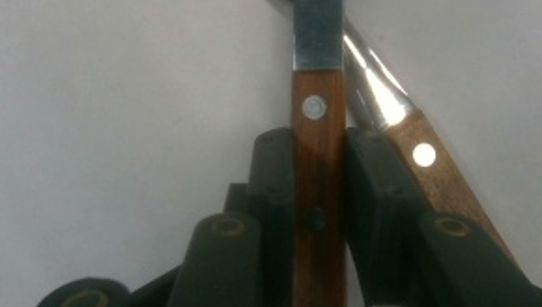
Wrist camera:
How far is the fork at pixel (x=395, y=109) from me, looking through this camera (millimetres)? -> Its depth is about 97 millimetres.
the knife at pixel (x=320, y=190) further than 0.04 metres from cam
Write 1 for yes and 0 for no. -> 1
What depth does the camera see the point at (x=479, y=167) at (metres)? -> About 0.117 metres from the camera.
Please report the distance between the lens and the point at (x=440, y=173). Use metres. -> Maybe 0.105 metres.
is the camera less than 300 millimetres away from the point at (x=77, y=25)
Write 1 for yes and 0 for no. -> 1
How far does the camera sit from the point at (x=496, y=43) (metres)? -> 0.118 metres from the camera.
